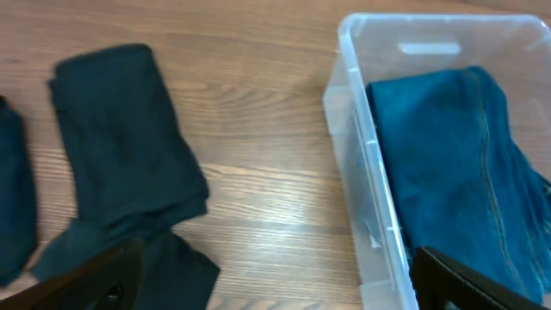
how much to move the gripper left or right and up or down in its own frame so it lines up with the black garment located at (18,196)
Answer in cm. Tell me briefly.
Move 28.9 cm left and 10.5 cm down.
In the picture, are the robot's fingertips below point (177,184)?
Yes.
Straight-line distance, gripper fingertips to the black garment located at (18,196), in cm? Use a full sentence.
From the end effector fingertips to the black garment located at (18,196) it is 35.9 cm.
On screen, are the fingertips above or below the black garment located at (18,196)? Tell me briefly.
In the camera image, the fingertips are below the black garment located at (18,196).
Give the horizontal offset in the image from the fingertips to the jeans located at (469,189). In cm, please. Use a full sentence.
The arm's lateral step to align the jaws with the jeans located at (469,189) is 23.2 cm right.
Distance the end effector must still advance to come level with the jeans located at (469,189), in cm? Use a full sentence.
The along-axis distance from the fingertips to the jeans located at (469,189) works out to 21.2 cm.
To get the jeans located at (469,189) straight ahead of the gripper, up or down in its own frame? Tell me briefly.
It's down.
